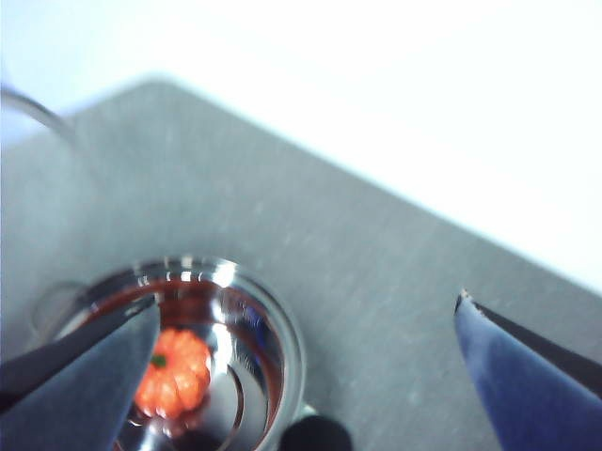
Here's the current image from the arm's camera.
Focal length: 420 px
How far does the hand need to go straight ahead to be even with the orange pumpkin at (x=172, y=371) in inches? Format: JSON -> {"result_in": 7.9}
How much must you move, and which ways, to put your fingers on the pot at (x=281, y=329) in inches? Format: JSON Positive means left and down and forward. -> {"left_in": 1.0, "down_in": 6.7, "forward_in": 9.1}
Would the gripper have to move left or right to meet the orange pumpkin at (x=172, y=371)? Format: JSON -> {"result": "left"}
